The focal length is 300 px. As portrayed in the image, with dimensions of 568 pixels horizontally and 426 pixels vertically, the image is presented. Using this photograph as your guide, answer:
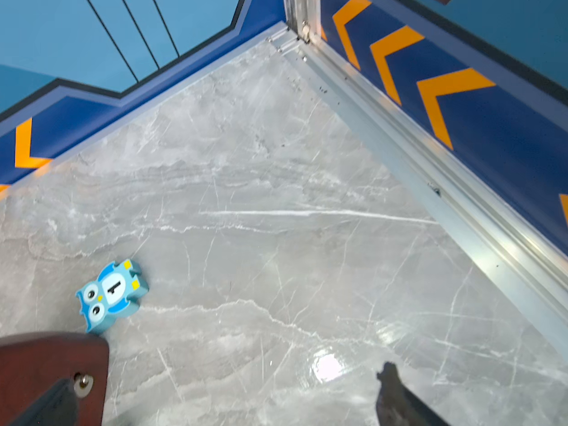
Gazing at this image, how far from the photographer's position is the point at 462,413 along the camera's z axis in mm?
236

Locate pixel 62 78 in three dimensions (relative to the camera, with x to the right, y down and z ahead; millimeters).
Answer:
(-305, -174, 373)

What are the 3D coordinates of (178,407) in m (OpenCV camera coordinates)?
(-0.092, 0.158, 0.248)

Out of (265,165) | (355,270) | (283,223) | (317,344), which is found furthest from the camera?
(265,165)

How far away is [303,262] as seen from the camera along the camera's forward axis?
0.30m

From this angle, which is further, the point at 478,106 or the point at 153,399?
the point at 478,106

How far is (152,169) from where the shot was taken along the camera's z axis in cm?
37.4

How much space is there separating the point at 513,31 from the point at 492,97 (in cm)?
5.5

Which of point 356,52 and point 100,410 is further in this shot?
point 356,52

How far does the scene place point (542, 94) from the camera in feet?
0.90

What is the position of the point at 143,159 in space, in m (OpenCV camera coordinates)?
(-0.190, -0.067, 0.382)

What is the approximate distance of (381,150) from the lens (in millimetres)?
343

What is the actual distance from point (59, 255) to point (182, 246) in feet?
0.55

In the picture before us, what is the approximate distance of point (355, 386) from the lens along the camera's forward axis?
247mm

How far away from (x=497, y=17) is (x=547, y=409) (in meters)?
0.26

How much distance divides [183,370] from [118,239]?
0.17m

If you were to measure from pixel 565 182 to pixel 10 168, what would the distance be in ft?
2.18

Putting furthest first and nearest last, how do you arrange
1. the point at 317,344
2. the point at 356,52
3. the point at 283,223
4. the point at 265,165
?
the point at 356,52, the point at 265,165, the point at 283,223, the point at 317,344

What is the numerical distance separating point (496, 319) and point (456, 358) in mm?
42

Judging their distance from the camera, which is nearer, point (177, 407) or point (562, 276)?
point (177, 407)

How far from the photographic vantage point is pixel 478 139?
0.34m

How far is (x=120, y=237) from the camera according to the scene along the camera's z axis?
1.089ft

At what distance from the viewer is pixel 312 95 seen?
389 mm
